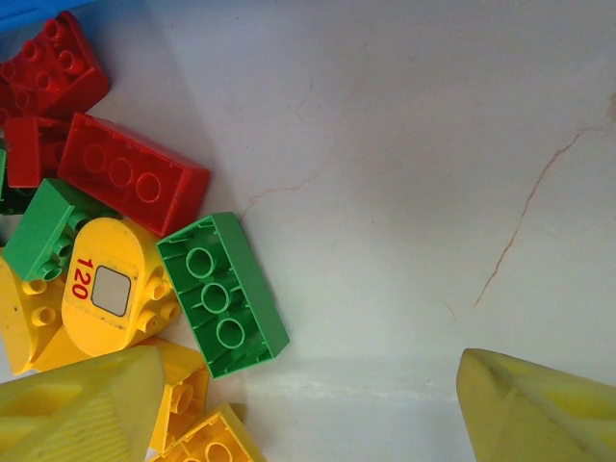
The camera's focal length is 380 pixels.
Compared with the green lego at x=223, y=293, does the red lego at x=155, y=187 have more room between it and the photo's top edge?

No.

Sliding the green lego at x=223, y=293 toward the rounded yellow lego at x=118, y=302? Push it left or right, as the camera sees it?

Left.

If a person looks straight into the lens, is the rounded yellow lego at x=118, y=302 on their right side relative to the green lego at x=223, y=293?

Yes.

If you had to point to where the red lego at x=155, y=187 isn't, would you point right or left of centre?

Right.

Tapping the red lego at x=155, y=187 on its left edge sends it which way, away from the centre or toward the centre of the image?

Toward the centre.

